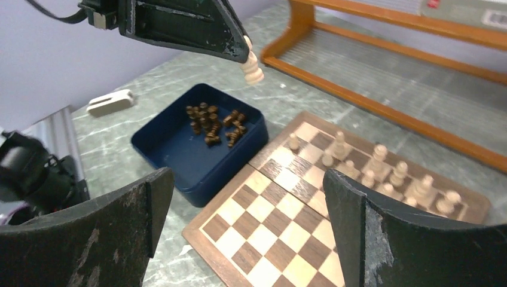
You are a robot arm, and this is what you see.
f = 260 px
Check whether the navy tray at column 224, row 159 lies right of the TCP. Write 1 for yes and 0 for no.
0

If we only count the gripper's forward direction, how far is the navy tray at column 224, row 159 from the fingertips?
approx. 0.153 m

